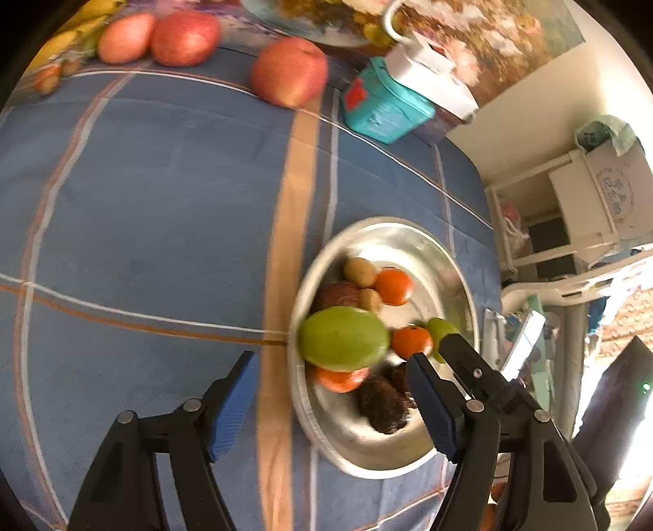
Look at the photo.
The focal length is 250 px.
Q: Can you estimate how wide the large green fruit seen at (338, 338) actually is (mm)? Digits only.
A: 38
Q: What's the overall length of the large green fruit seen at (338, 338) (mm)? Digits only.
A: 53
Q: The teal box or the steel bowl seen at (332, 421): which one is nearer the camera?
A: steel bowl
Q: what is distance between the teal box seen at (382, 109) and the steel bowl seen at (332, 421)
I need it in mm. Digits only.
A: 298
